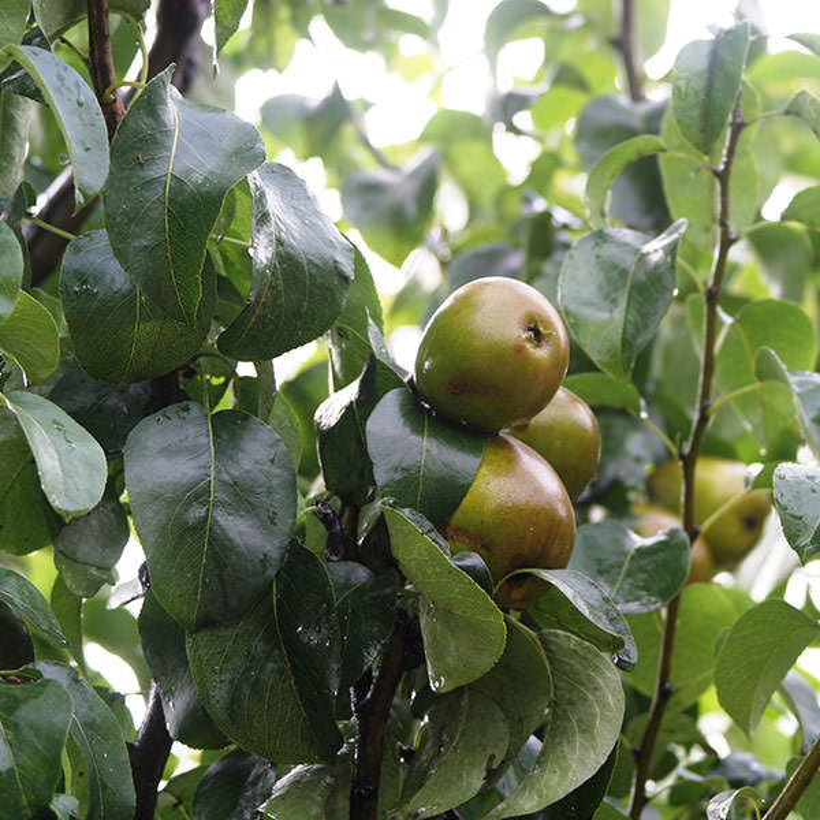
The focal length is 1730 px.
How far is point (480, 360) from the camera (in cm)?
68.4
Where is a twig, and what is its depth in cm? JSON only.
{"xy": [375, 725], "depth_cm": 67.1}
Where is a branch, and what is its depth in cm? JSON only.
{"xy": [149, 756], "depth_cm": 72.0}
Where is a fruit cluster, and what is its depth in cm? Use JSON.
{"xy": [518, 420], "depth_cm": 70.2}
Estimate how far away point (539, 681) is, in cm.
67.0
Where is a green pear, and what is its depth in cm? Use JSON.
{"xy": [514, 518], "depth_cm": 67.4}
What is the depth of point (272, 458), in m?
0.658
